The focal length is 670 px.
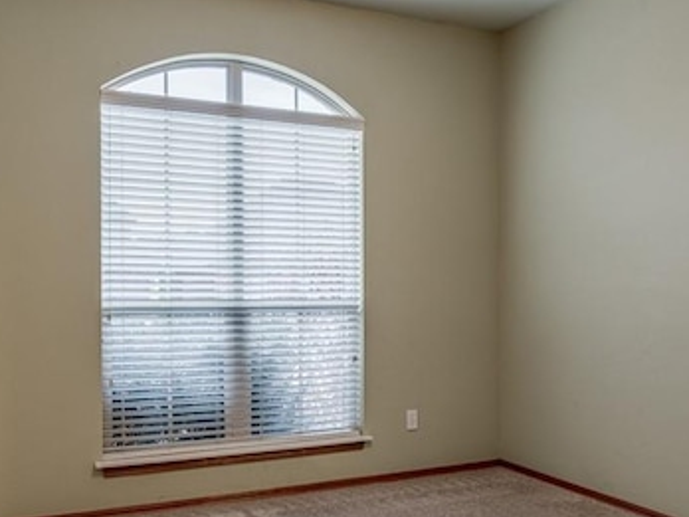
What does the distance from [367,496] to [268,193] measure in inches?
68.9

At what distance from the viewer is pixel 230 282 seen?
3.60 metres

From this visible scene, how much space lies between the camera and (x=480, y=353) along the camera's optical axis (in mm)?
4405

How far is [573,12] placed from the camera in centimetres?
403

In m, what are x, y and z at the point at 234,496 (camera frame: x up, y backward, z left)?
(-1.27, -3.51, 0.59)

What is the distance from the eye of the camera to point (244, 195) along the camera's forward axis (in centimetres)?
366

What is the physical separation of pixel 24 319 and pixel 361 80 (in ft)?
7.59

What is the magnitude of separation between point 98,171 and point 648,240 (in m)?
2.76

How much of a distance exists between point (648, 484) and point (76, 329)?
2.92 m

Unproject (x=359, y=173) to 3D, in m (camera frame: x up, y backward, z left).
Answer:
(0.50, -4.02, -0.07)

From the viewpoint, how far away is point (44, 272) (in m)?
3.07

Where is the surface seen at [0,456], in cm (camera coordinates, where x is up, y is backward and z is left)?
(-93, -293, 160)

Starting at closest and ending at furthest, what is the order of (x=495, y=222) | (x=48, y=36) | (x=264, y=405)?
(x=48, y=36) → (x=264, y=405) → (x=495, y=222)

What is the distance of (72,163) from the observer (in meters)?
3.16

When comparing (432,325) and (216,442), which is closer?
(216,442)

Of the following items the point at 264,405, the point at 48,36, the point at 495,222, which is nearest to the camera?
the point at 48,36

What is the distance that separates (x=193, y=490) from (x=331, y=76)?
2417mm

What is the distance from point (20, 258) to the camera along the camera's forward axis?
3018mm

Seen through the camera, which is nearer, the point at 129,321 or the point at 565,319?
the point at 129,321

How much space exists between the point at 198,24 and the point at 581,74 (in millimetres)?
2125

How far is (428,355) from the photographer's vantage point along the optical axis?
13.8ft

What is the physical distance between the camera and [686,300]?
133 inches

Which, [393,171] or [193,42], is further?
[393,171]
